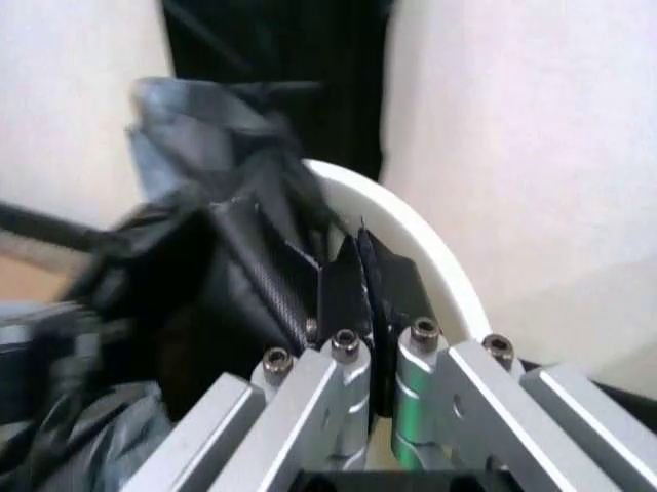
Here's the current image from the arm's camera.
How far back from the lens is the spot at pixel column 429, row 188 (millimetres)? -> 421
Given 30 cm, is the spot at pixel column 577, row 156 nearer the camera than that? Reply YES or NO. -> NO
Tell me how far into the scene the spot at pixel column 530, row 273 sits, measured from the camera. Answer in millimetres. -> 446
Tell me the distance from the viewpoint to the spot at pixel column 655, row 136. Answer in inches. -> 13.3
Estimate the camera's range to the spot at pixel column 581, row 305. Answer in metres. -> 0.453
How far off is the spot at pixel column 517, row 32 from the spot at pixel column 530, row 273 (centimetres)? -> 23.9
